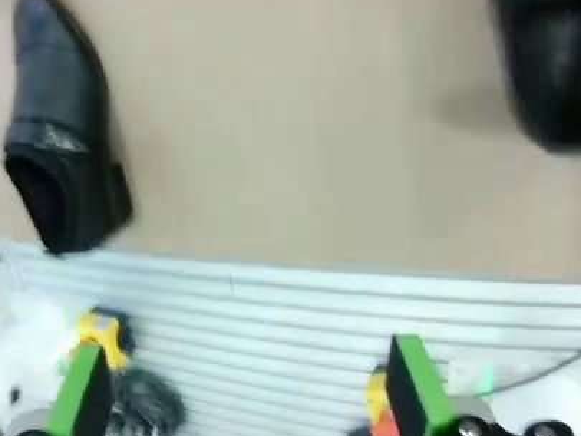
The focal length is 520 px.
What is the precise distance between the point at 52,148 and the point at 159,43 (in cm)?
13.6

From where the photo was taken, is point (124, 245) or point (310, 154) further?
point (124, 245)

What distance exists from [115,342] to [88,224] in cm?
38.8

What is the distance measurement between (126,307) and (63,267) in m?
0.141

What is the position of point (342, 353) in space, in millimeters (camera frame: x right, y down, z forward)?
(70, 179, 674)

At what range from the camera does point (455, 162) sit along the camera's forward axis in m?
0.385

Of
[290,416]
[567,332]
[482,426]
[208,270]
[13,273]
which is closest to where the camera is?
[482,426]

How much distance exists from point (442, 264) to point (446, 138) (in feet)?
0.351

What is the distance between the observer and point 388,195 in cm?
41.6

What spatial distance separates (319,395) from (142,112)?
0.469 m

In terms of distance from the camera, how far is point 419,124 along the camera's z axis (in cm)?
38.3

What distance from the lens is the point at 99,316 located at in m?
0.811

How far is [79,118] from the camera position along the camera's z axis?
451mm

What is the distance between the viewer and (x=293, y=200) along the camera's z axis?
451mm

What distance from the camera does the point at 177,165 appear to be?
48.3 centimetres

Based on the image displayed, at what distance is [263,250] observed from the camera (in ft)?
1.591

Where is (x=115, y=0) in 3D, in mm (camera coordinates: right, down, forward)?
(-160, -202, 436)

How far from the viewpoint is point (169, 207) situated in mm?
507

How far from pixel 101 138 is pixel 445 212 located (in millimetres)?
321

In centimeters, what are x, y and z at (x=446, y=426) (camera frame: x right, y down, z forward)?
(3.4, 4.5, 10.3)

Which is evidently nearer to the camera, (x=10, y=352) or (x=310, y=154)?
(x=310, y=154)

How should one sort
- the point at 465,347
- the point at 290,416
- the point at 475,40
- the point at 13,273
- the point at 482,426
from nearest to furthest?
the point at 482,426 → the point at 475,40 → the point at 465,347 → the point at 290,416 → the point at 13,273

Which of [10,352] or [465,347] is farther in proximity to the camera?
[10,352]
